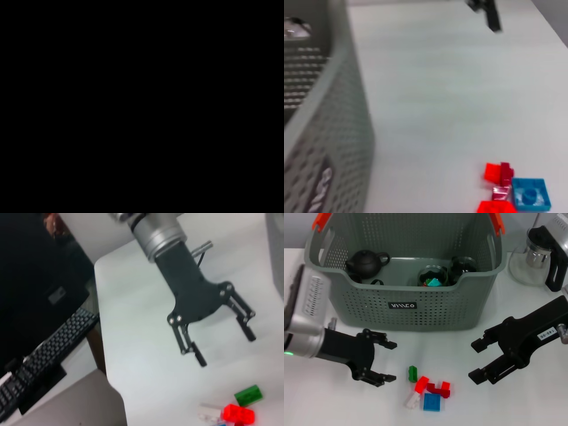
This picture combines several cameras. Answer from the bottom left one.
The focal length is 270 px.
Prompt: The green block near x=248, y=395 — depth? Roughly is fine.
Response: 347 millimeters

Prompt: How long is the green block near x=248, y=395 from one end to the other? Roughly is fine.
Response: 32 millimeters

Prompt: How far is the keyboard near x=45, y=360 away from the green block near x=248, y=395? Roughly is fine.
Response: 681 millimeters

